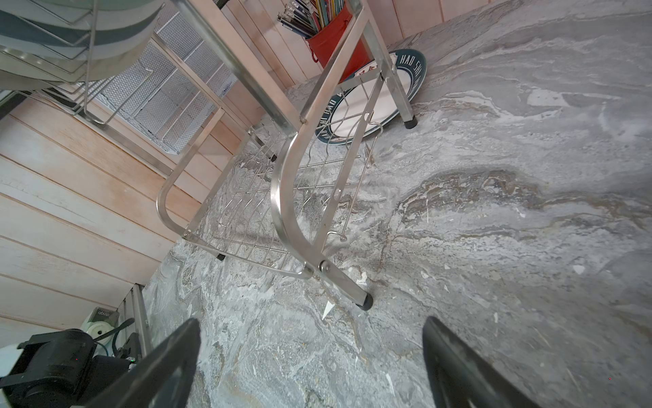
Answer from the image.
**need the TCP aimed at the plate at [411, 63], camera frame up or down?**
Up.

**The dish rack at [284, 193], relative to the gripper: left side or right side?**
Left.

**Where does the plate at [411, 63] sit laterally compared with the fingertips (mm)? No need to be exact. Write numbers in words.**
One hundred sixty-six millimetres to the right.

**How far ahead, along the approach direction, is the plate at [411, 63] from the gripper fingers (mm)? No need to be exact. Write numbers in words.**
Three hundred fifty-two millimetres.

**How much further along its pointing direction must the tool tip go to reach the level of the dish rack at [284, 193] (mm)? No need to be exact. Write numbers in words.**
Seventy-four millimetres.

